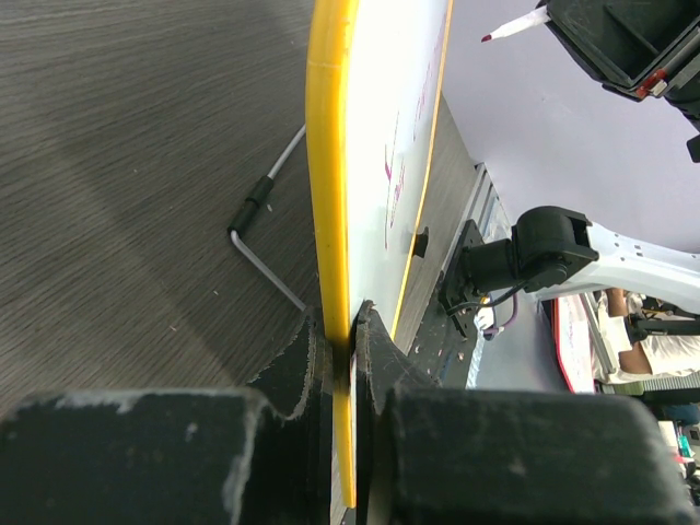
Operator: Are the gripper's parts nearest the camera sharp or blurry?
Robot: Somewhat blurry
Operator: What's the depth to the whiteboard at [329, 164]?
Robot: About 82 millimeters from the camera.
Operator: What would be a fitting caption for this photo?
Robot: A robot gripper holds the edge of a yellow-framed whiteboard above a dark wood-grain table.
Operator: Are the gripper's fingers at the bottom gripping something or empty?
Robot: Gripping something
